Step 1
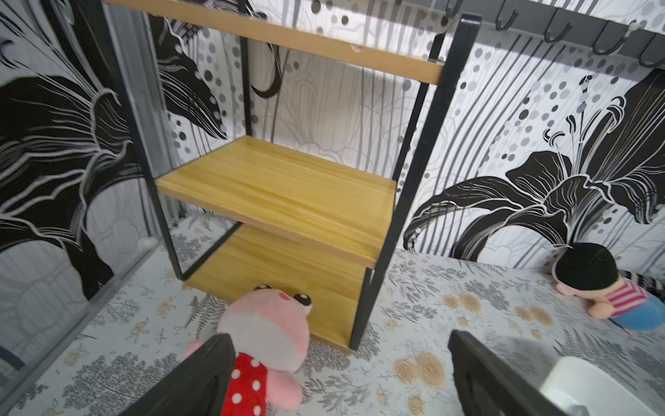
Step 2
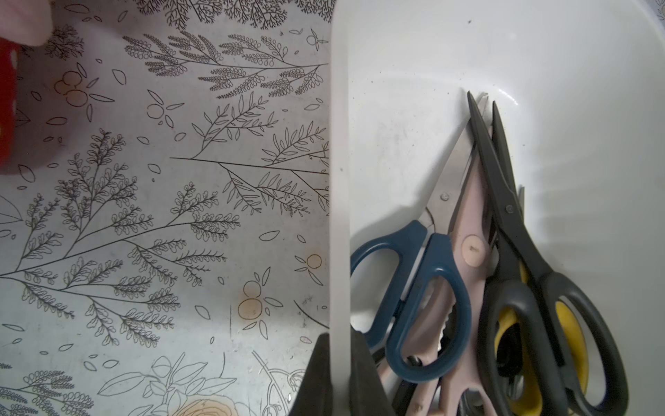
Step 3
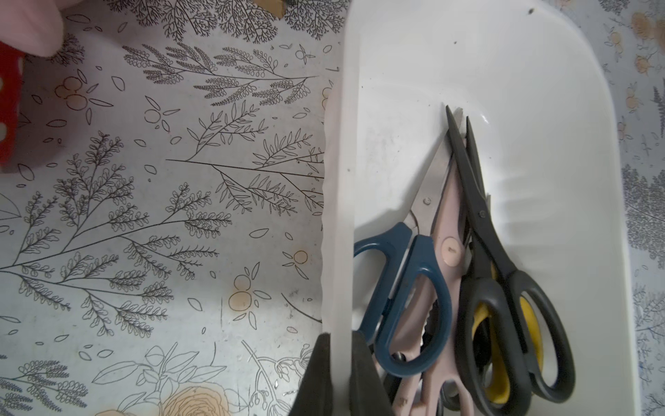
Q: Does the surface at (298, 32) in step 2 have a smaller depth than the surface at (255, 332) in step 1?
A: Yes
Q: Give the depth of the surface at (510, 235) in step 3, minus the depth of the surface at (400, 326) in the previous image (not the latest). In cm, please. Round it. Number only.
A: 5
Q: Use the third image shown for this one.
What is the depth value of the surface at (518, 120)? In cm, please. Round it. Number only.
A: 16
